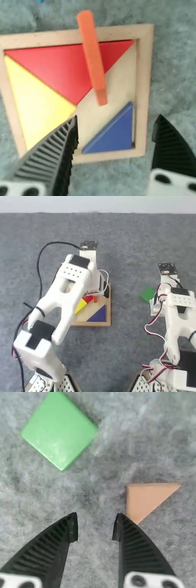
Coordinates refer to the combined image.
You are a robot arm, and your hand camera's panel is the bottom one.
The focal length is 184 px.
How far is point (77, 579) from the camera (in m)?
0.154
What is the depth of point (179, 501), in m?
0.135
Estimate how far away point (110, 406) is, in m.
0.115
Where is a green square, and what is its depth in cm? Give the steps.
Location: (59, 430)
Opposite edges: (36, 409), (82, 450)
Size in pixels = sqrt((82 - 36)^2 + (450 - 409)^2) = 62 px
Real size: about 3.5 cm
Distance from the camera = focal length * real size / size in pixels = 184 * 3.5 / 62 = 10.4 cm
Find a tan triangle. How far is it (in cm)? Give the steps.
Location: (146, 498)
Opposite edges: (138, 483), (158, 505)
Size in pixels = sqrt((158 - 138)^2 + (505 - 483)^2) = 30 px
Real size: about 2.1 cm
Distance from the camera = focal length * real size / size in pixels = 184 * 2.1 / 30 = 12.9 cm
